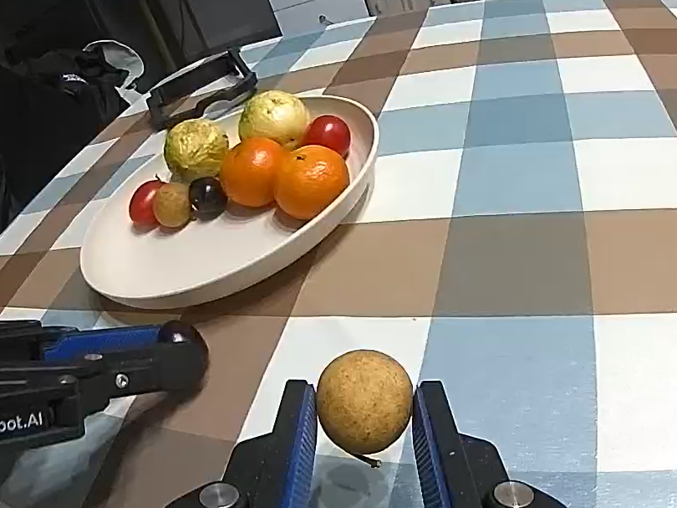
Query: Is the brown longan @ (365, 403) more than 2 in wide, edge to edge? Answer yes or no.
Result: No
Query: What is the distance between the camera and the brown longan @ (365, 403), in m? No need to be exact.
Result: ~0.12 m
